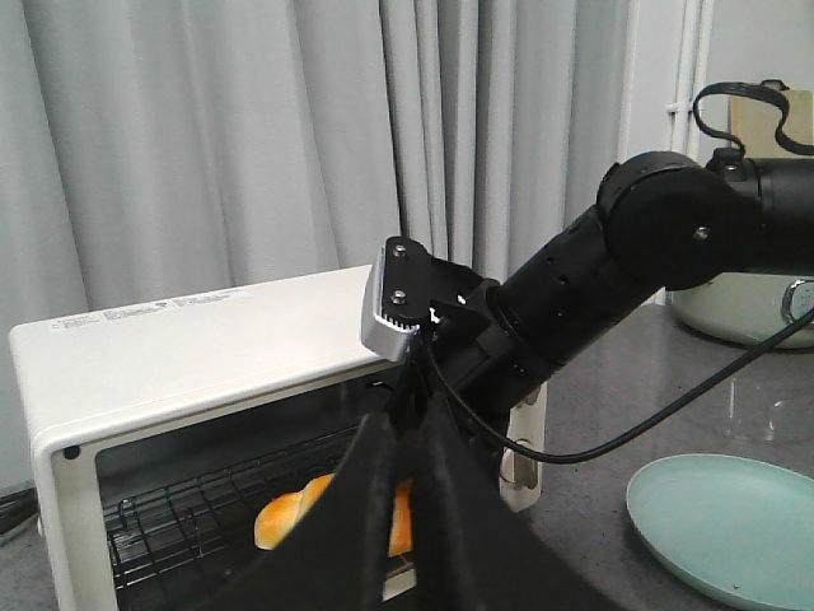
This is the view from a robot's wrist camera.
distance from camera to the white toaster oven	344 millimeters
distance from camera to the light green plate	527 millimeters
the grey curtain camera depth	620 millimeters
